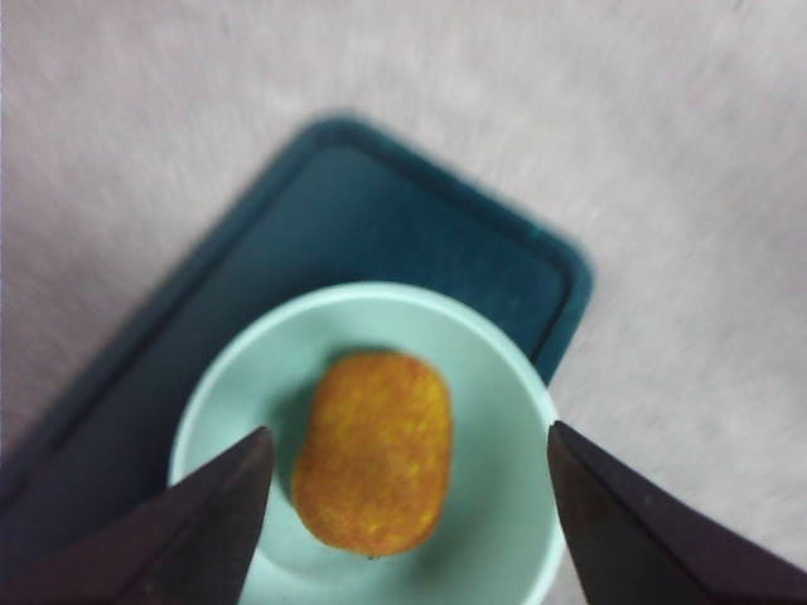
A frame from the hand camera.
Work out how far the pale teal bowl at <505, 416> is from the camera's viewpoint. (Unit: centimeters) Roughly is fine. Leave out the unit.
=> 21
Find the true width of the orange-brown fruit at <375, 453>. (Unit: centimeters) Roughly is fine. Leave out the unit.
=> 5
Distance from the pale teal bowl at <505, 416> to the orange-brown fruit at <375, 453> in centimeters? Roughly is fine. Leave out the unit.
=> 5
